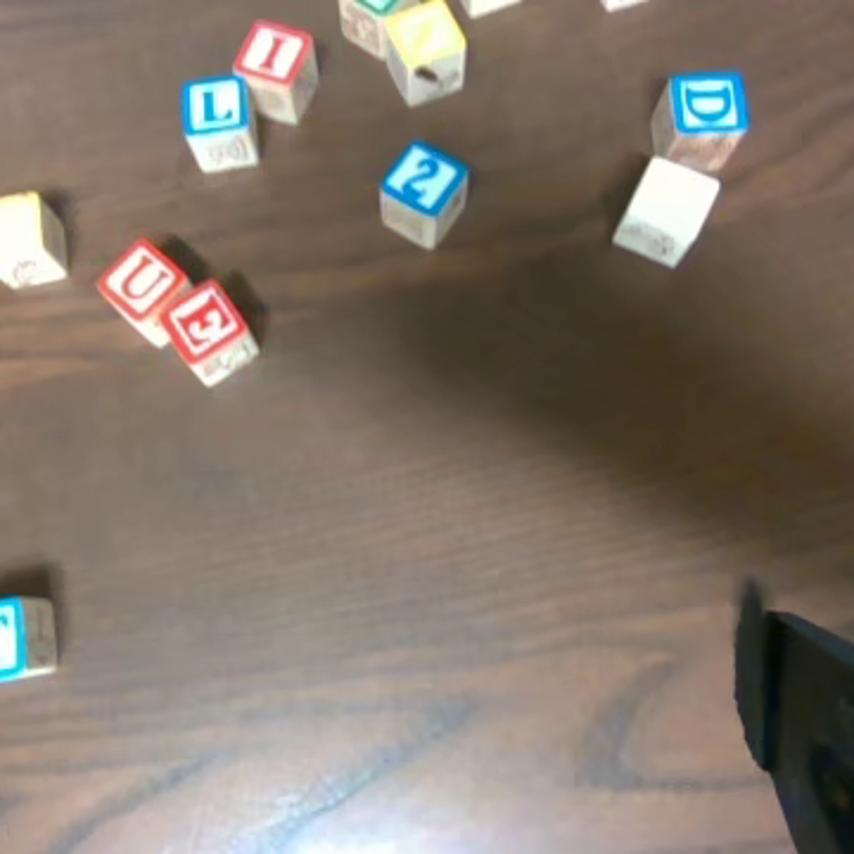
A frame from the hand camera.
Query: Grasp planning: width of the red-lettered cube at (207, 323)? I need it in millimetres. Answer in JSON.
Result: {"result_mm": 29}
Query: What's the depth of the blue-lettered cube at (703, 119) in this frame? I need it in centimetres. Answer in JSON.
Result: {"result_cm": 33.4}
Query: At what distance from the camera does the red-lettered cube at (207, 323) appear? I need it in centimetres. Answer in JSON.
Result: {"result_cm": 33.0}
